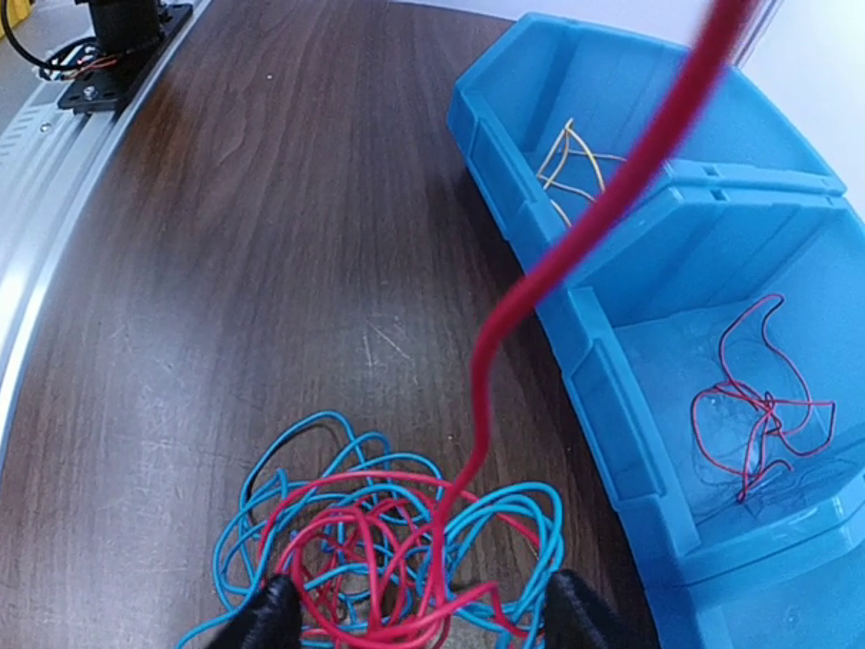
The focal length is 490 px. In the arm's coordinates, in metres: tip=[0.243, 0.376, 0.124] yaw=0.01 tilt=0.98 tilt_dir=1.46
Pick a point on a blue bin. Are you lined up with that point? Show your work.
Blue bin: at (594, 383)
Where the gripper would land, going straight down: (375, 604)
Gap right in the picture ~ 0.092 m
Gap up in the picture ~ 0.090 m
Picture right, in the arm's axes = (cos(yaw), sin(yaw)) = (cos(0.01), sin(0.01)) = (1.000, 0.010)
Picture up, in the arm's axes = (-sin(yaw), cos(yaw)) = (-0.010, 1.000)
Move = gap right * picture right + gap up * picture up = 0.092 * (1.000, 0.010) + 0.090 * (-0.010, 1.000) = (0.091, 0.091) m
New position = tip + move = (0.243, 0.376) + (0.091, 0.091) = (0.334, 0.467) m
Length of the move = sqrt(0.091**2 + 0.091**2) = 0.129 m
Lined up (within 0.02 m)? 0.129 >= 0.02, so no
